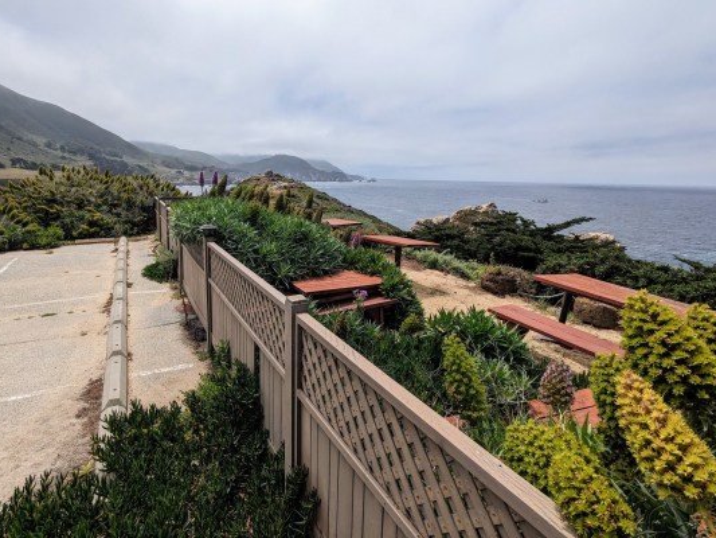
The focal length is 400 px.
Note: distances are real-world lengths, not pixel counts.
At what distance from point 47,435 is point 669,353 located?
4.62 metres

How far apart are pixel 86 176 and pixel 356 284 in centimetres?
1674

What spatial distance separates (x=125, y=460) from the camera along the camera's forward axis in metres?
2.72

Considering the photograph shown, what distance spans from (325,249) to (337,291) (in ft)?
3.80

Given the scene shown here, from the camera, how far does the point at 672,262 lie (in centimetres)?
2886

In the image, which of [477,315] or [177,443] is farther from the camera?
[477,315]

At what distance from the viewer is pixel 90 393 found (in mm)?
4195

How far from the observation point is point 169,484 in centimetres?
259

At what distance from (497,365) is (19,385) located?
5233mm

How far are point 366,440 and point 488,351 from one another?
339 cm

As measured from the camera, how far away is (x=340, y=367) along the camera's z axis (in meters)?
2.12

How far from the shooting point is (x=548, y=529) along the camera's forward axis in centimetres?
105

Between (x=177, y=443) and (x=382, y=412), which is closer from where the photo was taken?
(x=382, y=412)

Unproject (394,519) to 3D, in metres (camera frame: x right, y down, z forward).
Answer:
(0.15, 1.06, 1.70)

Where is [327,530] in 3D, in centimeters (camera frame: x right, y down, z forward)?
(-19, 155, 236)

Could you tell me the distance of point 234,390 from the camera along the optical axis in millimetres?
3396

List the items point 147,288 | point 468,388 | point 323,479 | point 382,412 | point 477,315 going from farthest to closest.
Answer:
point 147,288 > point 477,315 > point 468,388 > point 323,479 > point 382,412

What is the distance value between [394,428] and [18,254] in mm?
13711

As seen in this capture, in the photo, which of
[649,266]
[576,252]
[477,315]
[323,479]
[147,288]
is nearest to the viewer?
[323,479]

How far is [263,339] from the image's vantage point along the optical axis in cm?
322

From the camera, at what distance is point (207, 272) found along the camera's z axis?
4996 millimetres

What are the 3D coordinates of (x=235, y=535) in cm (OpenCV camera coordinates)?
(-72, 156, 231)

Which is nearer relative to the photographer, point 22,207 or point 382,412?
point 382,412
